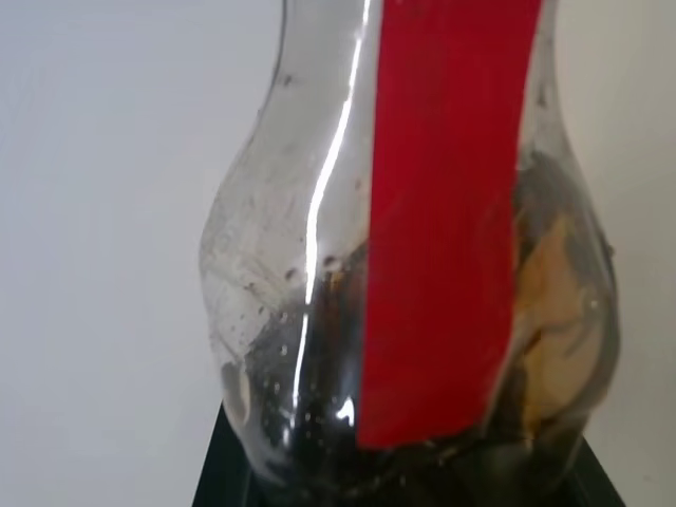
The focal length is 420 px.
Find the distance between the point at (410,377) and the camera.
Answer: ~10.7 cm
